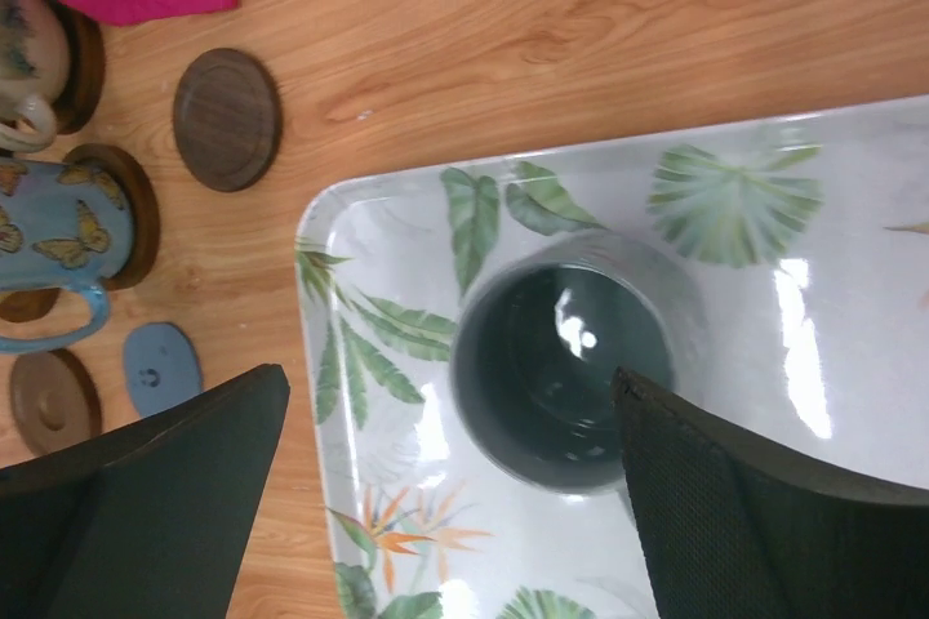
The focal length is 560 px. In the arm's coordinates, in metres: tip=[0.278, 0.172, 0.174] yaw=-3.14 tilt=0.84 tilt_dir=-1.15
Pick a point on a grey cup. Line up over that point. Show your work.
Grey cup: pixel (589, 310)
Spot straight below the gripper: (562, 318)
Error right in the picture ≈ 0.012 m
Error up in the picture ≈ 0.004 m
Picture right, in the arm's axes = (cos(yaw), sin(yaw)) = (cos(-3.14), sin(-3.14)) = (-1.000, -0.002)
Picture up, in the arm's axes = (-sin(yaw), cos(yaw)) = (0.002, -1.000)
Move = error right * picture right + error up * picture up = 0.012 * (-1.000, -0.002) + 0.004 * (0.002, -1.000) = (-0.012, -0.004) m
Goal = tip + move = (0.278, 0.172) + (-0.012, -0.004) = (0.266, 0.168) m
Length of the move = sqrt((-0.012)^2 + (-0.004)^2) = 0.013 m
Lined up before moving (within 0.02 m)? 0.013 < 0.02, so yes
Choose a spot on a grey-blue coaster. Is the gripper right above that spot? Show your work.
Grey-blue coaster: pixel (160, 353)
Spot straight below the gripper: (562, 318)
Error right in the picture ≈ -0.315 m
Error up in the picture ≈ -0.049 m
Picture right, in the arm's axes = (cos(yaw), sin(yaw)) = (cos(-3.14), sin(-3.14)) = (-1.000, -0.002)
Picture up, in the arm's axes = (-sin(yaw), cos(yaw)) = (0.002, -1.000)
Move = error right * picture right + error up * picture up = -0.315 * (-1.000, -0.002) + (-0.049) * (0.002, -1.000) = (0.315, 0.050) m
Goal = tip + move = (0.278, 0.172) + (0.315, 0.050) = (0.593, 0.222) m
Length of the move = sqrt(0.315^2 + 0.050^2) = 0.319 m
Lined up (within 0.02 m)? 0.319 >= 0.02, so no
